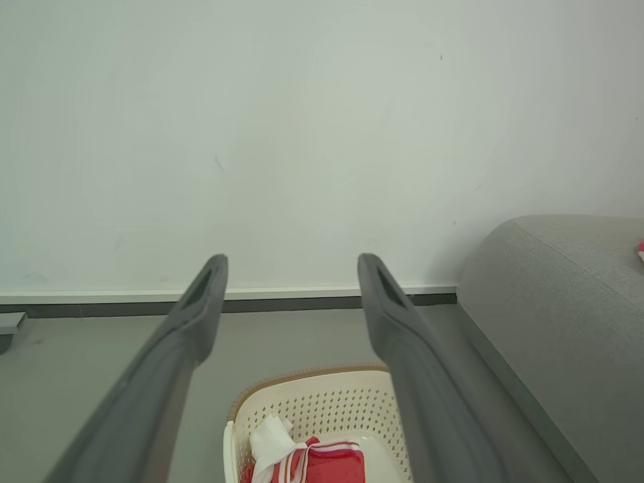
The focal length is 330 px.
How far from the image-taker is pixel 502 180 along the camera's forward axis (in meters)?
0.770

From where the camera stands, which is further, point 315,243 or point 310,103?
point 315,243

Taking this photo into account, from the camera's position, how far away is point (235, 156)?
591 millimetres

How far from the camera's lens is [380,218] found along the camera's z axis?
28.88 inches

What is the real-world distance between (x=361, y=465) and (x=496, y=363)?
1.191 feet

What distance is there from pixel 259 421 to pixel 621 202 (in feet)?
3.386

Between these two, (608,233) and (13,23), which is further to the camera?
(608,233)

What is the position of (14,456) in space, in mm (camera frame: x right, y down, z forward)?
(-453, 318, 404)

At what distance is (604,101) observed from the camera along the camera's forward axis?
0.736 m

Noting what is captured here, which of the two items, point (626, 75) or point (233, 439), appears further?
point (626, 75)

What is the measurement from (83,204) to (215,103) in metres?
0.300

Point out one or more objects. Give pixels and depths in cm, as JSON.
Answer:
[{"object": "striped garment", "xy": [322, 465], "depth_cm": 43.5}]

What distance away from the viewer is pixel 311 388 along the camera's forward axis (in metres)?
0.487

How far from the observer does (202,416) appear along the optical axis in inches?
20.67

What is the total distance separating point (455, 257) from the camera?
0.844 m

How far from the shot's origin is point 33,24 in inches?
16.70

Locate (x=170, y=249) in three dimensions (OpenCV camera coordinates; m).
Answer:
(-0.306, 0.017, 0.637)

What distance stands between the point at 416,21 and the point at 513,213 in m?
0.495
